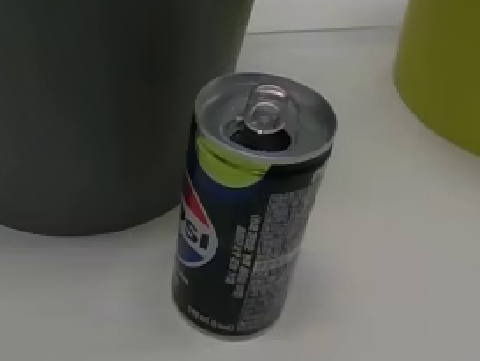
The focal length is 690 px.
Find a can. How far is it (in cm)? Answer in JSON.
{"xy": [250, 228], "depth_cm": 25.4}
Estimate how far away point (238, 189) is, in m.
0.24
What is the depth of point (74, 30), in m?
0.25
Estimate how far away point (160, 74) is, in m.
0.28
